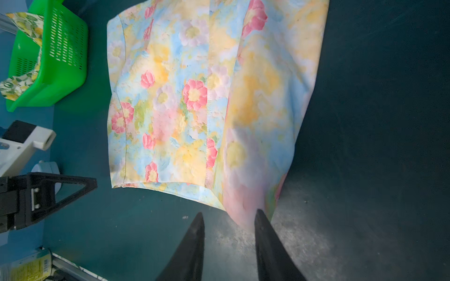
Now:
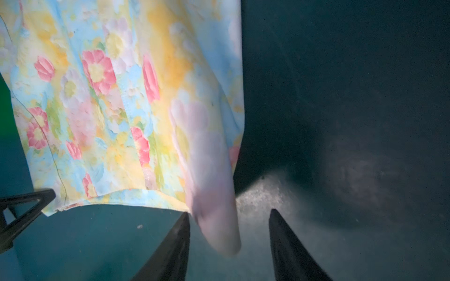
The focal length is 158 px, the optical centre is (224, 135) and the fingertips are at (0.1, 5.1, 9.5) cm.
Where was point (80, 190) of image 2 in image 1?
[140, 173]
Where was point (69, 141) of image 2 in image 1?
[147, 134]
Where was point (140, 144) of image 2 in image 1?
[210, 152]
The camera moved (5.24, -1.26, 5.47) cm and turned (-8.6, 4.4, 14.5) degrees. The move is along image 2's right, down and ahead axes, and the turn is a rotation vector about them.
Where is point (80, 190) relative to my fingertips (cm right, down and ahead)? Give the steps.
Match in image 1: (140, 173)
Lens distortion: small
Without the rotation = (140, 173) rotated by (8.6, -4.4, -14.5) degrees = (137, 171)
Disparity in x = 137 - 80 = 57 px
Pixels from centre = 137 - 224 = -87 px
Depth = (focal length * move right - pixels from centre * move ahead) / disparity = (158 * 5.24 - (-87) * 5.47) / 57 = (827.92 - (-475.89)) / 57 = 1303.81 / 57 = 22.9 cm
Right of the camera ~ -21.0 cm
Down from the camera ~ 7.5 cm
Offset = (right, down, depth) - fingertips = (-21.0, 7.5, 22.9) - (0.1, 5.1, 9.5) = (-21.1, 2.4, 13.4) cm
If I closed now, would that point be between the fingertips? no
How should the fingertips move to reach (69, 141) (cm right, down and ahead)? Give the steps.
Match in image 1: (147, 134)
Lens distortion: small
Without the rotation = (147, 134) rotated by (8.6, -4.4, -14.5) degrees = (131, 132)
Disparity in x = 131 - 69 = 62 px
Pixels from centre = 131 - 224 = -93 px
Depth = (focal length * move right - pixels from centre * move ahead) / disparity = (158 * 5.24 - (-93) * 5.47) / 62 = (827.92 - (-508.71)) / 62 = 1336.63 / 62 = 21.6 cm
Right of the camera = (x - centre x) * depth / focal length = (69 - 224) * 21.6 / 158 = -21.2 cm
Down from the camera = (y - centre y) * depth / focal length = (141 - 135) * 21.6 / 158 = 0.8 cm
Offset = (right, down, depth) - fingertips = (-21.2, 0.8, 21.6) - (0.1, 5.1, 9.5) = (-21.3, -4.3, 12.1) cm
If I closed now, would that point be between the fingertips? no
